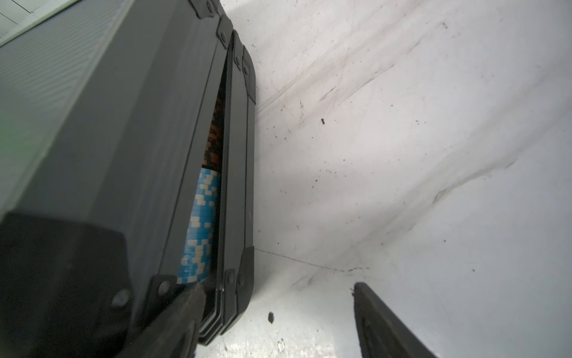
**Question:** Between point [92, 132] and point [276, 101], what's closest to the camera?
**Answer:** point [92, 132]

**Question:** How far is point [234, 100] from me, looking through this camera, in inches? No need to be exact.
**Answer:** 6

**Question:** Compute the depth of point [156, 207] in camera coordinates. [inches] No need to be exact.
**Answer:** 3

